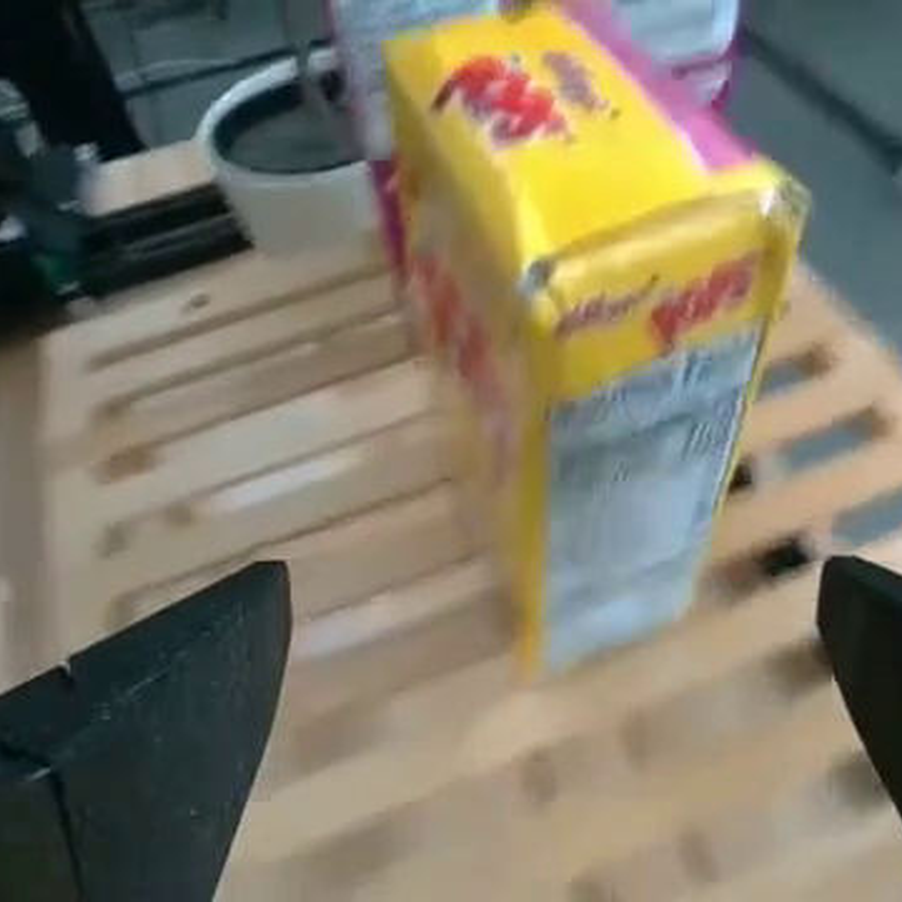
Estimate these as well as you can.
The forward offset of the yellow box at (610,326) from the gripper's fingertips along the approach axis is 1.4 centimetres.
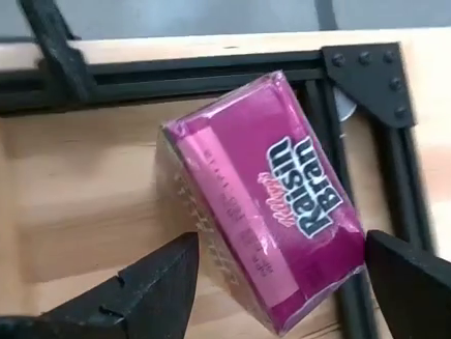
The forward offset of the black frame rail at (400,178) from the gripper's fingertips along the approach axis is 12.8 centimetres.
